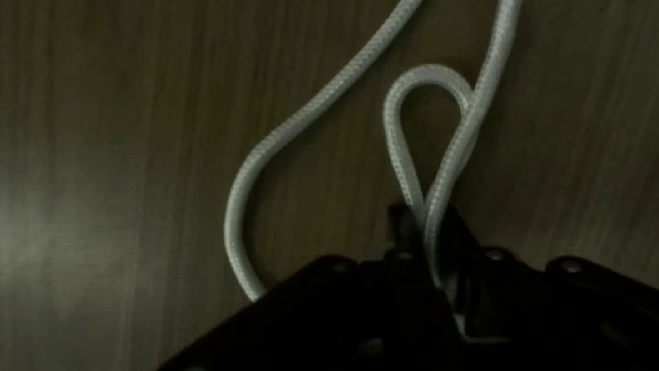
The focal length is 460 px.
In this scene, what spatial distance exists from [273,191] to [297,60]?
4.9cm

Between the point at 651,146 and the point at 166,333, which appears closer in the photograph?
the point at 651,146

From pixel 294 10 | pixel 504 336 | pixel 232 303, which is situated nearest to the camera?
pixel 504 336

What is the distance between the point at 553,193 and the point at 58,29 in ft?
0.625

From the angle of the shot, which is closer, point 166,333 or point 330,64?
point 330,64

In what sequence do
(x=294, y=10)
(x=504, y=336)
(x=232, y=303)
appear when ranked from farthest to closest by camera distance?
1. (x=232, y=303)
2. (x=294, y=10)
3. (x=504, y=336)

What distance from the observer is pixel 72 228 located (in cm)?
18.3

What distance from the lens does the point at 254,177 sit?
17.3 centimetres

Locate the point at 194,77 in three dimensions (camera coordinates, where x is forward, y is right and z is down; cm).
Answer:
(16.6, -4.9, -3.9)

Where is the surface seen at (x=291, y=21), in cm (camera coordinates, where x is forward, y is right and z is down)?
(16.0, -1.4, -5.8)

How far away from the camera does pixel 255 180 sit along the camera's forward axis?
0.175 meters

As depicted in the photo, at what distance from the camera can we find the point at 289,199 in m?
0.177

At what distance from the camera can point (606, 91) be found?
16.1cm

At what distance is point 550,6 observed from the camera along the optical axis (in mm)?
155

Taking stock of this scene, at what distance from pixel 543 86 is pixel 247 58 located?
107 millimetres

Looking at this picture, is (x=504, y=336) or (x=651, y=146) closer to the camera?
(x=504, y=336)

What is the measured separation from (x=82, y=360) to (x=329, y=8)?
6.94 inches

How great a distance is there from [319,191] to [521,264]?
7.8 centimetres

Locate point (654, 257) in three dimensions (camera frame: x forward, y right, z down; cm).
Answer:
(17.7, 12.7, 2.8)

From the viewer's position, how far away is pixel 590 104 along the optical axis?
0.163 meters

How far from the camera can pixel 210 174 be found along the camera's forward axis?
0.175m

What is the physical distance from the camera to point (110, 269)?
0.187 metres

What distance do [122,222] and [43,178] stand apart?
33mm
